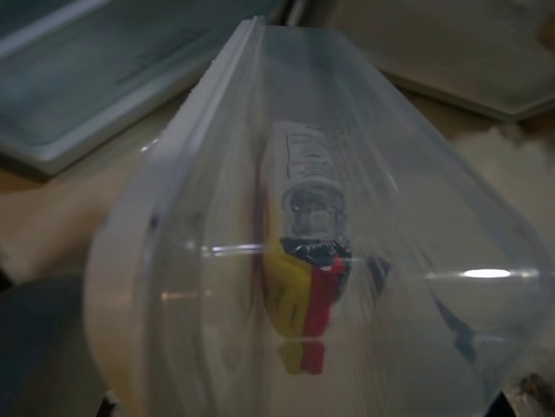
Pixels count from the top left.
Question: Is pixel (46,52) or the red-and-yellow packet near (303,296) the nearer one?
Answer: The red-and-yellow packet near (303,296).

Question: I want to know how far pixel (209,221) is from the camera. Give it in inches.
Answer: 3.9 in.

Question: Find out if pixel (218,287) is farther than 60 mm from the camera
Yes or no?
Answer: Yes.

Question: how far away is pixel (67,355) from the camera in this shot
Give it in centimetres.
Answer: 19.0 cm.

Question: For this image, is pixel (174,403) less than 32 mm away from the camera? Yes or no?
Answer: No.

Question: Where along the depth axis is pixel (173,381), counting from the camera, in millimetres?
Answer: 76 mm.

